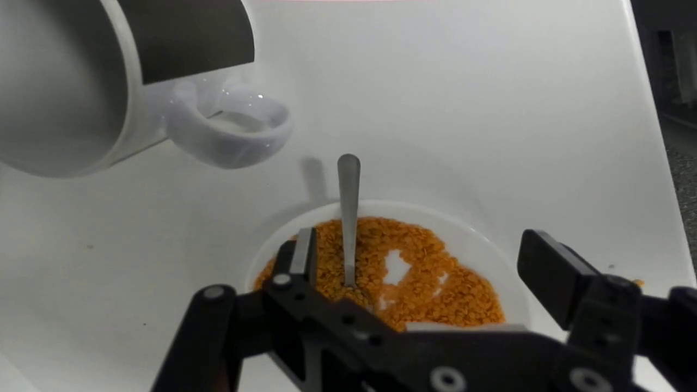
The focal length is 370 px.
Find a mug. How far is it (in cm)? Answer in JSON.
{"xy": [127, 69], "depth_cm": 12.0}
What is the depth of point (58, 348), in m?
0.350
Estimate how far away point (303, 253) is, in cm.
13.2
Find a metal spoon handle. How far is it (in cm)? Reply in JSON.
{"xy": [349, 164], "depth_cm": 21.4}
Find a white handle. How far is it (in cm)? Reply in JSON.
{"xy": [231, 145], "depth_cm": 14.2}
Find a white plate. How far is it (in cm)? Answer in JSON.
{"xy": [468, 245], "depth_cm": 22.9}
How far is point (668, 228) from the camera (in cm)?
20.3
